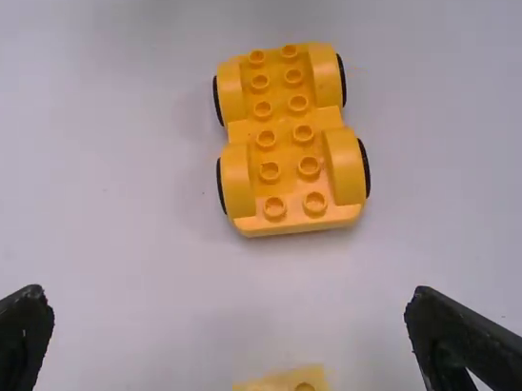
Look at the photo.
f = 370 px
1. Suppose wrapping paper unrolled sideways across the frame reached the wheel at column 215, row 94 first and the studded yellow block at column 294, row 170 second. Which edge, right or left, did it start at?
Left
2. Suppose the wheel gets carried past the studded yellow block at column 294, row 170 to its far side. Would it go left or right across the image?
Right
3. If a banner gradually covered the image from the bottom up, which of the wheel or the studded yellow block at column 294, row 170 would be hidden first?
The studded yellow block
